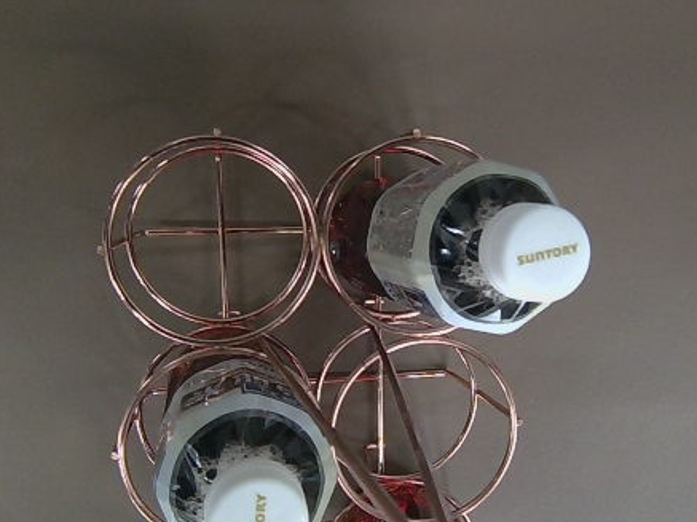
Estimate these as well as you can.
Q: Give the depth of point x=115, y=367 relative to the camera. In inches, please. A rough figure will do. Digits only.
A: 17
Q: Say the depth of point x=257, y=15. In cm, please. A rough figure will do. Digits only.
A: 42
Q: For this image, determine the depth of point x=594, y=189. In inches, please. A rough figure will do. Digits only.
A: 17
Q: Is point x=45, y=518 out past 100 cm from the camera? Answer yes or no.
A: no
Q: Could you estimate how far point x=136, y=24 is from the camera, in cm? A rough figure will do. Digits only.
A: 42
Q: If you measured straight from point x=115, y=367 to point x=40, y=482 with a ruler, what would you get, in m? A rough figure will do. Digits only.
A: 0.08
